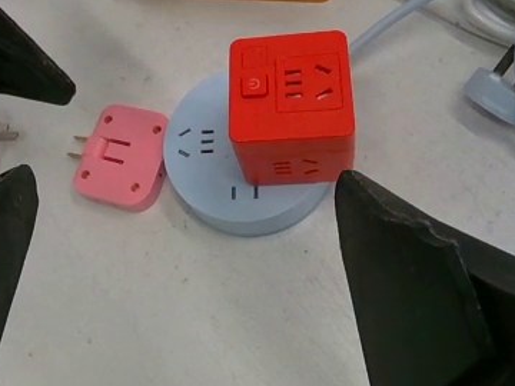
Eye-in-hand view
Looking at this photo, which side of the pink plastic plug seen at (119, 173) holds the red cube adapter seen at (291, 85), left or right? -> Right
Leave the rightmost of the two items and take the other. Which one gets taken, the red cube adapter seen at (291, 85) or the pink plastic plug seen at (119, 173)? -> The pink plastic plug
